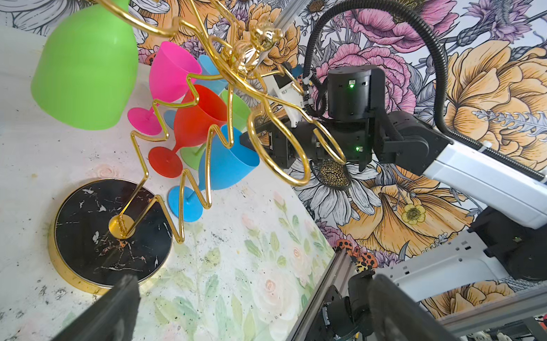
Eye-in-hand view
What distance separates point 27,310 from the camera? Use a full sentence.
=> From the lens, point 27,310 is about 23.2 centimeters away.
For this photo, is point 262,286 or point 102,285 closer to the camera? Use a full sentence.
=> For point 262,286 versus point 102,285, closer to the camera is point 102,285.
What is the direct line distance between point 85,208 and point 27,310? Use a full sentence.
=> Point 85,208 and point 27,310 sit about 11.1 centimeters from each other.
Estimate the distance from the camera to point 274,245. Use a full sentence.
=> The depth of point 274,245 is 58.8 centimeters.
Which one is more in the foreground, point 183,77 or point 394,119? Use a full sentence.
=> Between point 183,77 and point 394,119, the lens is nearest to point 394,119.
How far is it from point 183,77 over to point 394,119? Use a full sentence.
=> The vector from point 183,77 to point 394,119 has a length of 35.2 centimeters.
